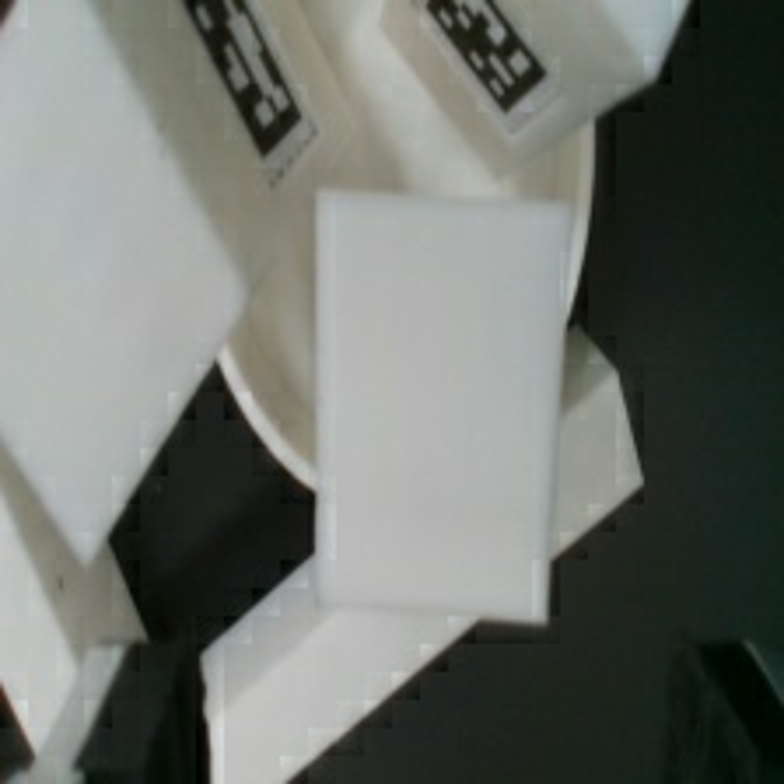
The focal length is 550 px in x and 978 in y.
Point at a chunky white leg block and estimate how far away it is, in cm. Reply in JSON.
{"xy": [439, 337], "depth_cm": 7.7}
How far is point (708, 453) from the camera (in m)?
0.182
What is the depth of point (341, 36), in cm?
14.7
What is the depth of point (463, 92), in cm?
11.7
